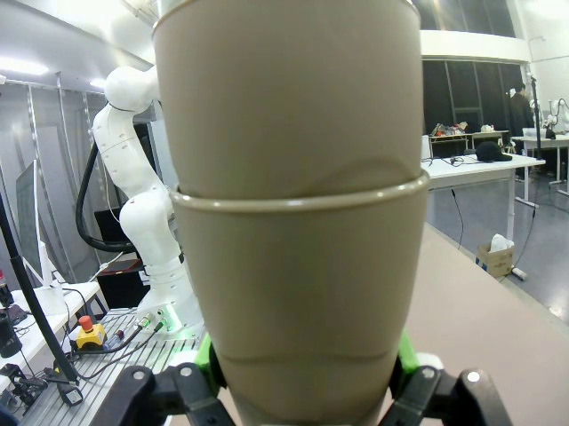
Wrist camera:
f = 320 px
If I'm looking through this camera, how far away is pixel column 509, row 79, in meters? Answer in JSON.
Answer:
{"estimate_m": 5.08}
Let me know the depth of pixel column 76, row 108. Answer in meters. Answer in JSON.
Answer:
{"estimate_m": 3.75}
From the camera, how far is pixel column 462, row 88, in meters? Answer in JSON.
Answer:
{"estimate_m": 5.35}
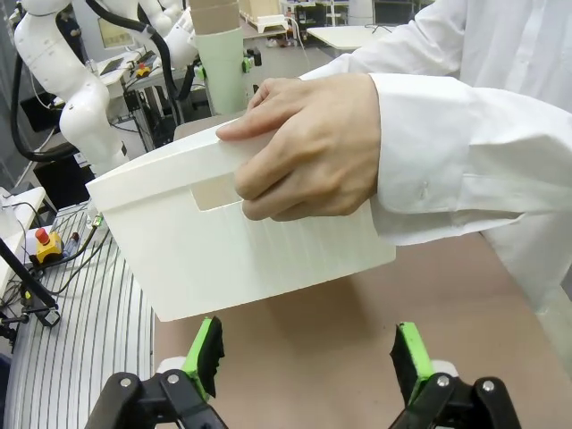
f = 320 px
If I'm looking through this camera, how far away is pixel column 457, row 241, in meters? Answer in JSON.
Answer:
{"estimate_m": 0.53}
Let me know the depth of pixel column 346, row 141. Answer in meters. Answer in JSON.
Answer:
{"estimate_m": 0.19}
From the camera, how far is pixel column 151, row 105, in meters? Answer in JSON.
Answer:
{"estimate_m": 2.44}
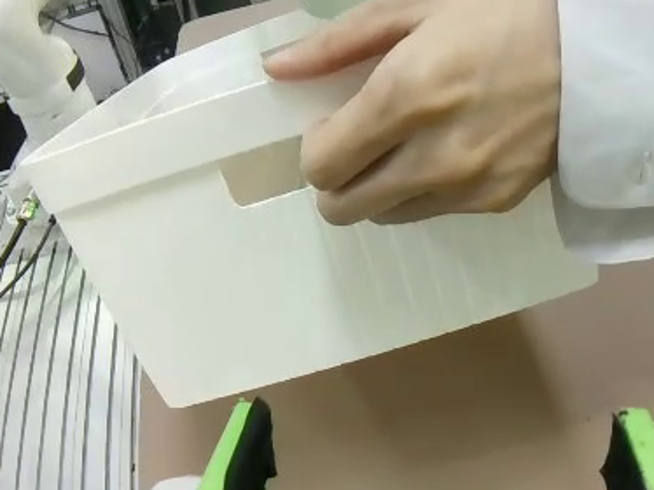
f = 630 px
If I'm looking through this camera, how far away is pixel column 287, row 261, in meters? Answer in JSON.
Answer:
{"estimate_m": 0.30}
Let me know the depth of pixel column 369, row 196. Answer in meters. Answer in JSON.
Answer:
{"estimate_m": 0.22}
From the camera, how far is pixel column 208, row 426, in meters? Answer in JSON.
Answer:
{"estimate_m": 0.48}
